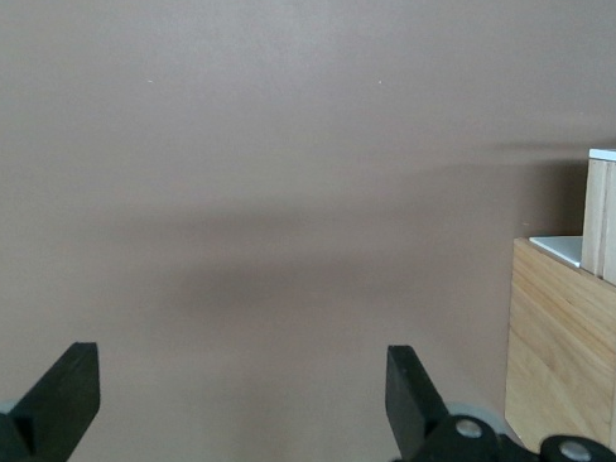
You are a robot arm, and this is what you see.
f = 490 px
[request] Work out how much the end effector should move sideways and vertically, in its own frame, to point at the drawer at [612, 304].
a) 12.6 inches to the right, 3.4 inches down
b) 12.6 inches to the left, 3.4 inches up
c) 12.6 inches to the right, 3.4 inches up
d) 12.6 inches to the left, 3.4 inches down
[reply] a) 12.6 inches to the right, 3.4 inches down
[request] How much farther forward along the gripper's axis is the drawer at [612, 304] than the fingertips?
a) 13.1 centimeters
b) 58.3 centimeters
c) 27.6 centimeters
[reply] c) 27.6 centimeters
